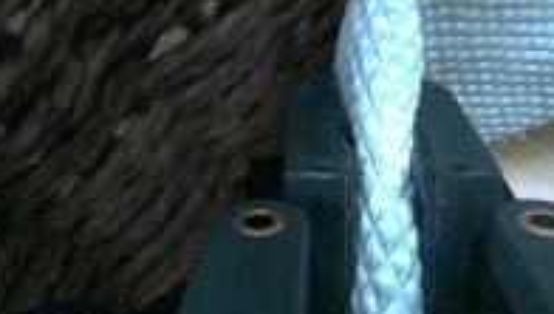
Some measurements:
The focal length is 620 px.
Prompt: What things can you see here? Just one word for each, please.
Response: Braid, gripper, shag, weave

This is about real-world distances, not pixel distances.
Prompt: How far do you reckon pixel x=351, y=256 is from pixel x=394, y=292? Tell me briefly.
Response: Just about 7 mm.

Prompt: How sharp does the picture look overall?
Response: It is rather soft and low in detail, with the left side looking especially blurry.

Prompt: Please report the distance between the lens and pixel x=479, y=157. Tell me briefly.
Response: Around 78 mm.

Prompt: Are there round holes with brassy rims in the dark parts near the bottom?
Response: Yes, there is one on the left and another at the right edge.

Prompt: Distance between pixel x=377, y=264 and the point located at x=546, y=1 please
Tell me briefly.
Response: Close to 55 mm.

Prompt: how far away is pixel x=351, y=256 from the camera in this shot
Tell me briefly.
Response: Estimated at 82 mm.

